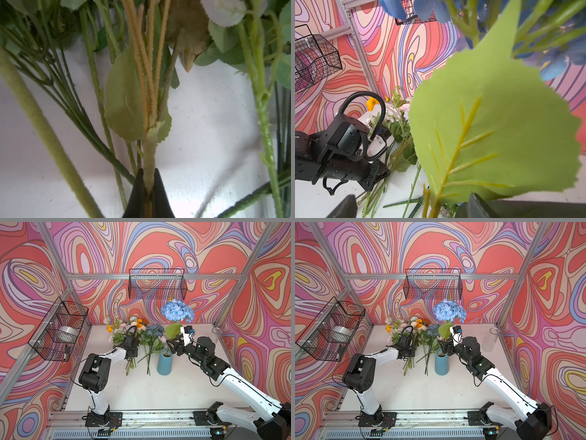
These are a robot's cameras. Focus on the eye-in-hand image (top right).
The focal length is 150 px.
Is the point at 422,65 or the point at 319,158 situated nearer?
the point at 319,158

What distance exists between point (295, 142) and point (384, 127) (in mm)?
190

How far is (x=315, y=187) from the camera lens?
42.6cm

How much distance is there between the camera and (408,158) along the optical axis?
46.1cm

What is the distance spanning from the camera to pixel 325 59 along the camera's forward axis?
1.789ft

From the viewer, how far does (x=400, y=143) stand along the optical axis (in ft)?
1.83

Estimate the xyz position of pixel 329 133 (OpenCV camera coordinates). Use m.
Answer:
(-0.210, 0.043, 0.247)

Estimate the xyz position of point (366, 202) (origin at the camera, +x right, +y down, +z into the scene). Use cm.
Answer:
(-20.6, 24.7, 37.2)

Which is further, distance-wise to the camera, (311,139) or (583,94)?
(583,94)

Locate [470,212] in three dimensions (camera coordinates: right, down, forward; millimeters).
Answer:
(17, 57, 89)

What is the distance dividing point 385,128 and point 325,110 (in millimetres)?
467

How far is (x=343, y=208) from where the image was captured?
0.07 meters

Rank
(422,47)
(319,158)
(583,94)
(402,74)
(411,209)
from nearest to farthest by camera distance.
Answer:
1. (319,158)
2. (411,209)
3. (583,94)
4. (422,47)
5. (402,74)

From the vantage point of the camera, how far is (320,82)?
22.76 inches

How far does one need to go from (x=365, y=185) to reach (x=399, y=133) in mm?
229

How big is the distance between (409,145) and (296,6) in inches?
24.96

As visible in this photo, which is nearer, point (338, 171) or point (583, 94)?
point (338, 171)

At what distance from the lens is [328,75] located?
60.6 centimetres

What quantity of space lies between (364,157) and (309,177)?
0.11m

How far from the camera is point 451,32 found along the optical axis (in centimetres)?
51.4

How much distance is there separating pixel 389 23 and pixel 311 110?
49.3 centimetres

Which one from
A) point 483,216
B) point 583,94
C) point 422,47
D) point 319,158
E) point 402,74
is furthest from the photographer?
point 402,74

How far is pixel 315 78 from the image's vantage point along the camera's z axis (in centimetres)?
53.5
